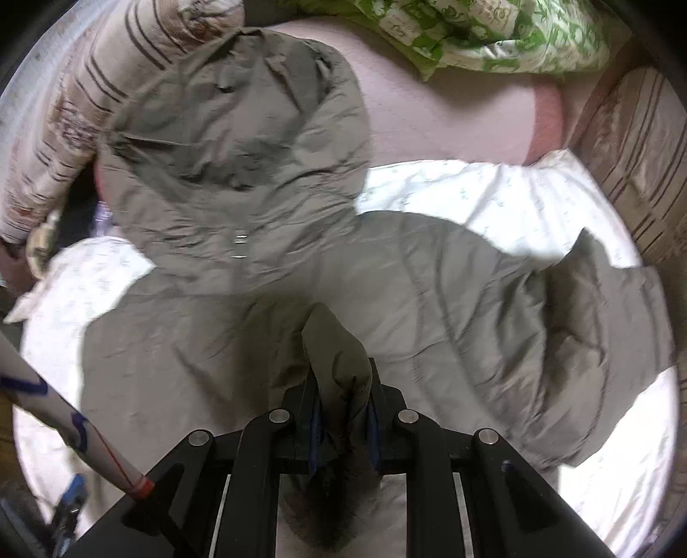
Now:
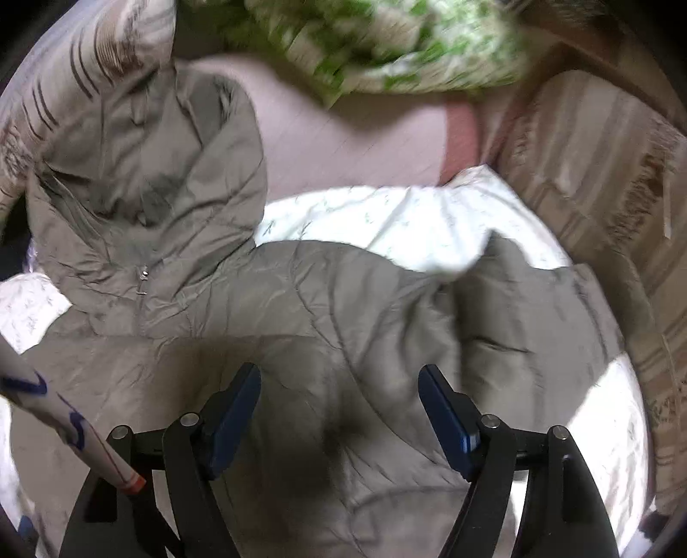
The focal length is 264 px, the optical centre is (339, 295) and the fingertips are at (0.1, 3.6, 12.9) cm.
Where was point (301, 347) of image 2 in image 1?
[409, 318]
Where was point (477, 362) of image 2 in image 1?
[562, 352]
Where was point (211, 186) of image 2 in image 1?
[318, 155]
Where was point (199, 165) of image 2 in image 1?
[305, 133]
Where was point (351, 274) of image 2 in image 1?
[456, 251]
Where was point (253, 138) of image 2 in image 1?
[361, 110]
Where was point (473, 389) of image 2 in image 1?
[558, 376]
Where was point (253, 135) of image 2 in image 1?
[360, 107]
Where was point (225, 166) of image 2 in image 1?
[333, 136]
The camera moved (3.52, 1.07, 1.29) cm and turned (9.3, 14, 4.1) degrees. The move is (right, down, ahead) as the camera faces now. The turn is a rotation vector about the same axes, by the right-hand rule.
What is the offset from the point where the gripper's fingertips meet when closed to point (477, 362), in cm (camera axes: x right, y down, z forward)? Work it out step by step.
In image 1: (562, 352)
Lens distortion: too large to triangulate
Depth ~ 14.6 cm
Right of the camera ~ 8.7 cm
Down from the camera ~ 4.2 cm
Offset = (right, down, depth) - fingertips = (8.7, 4.2, 14.6) - (0.1, 3.6, 12.9) = (8.6, 0.6, 1.7) cm
Between the fingers? no
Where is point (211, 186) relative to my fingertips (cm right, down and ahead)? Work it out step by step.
In image 1: (318, 155)
Lens distortion: too large to triangulate
Depth ~ 19.3 cm
Right of the camera ~ -11.0 cm
Down from the camera ~ -9.3 cm
Offset = (right, down, depth) - fingertips = (-11.0, -9.3, 19.3) - (0.1, 3.6, 12.9) = (-11.1, -12.9, 6.4) cm
Between the fingers? no
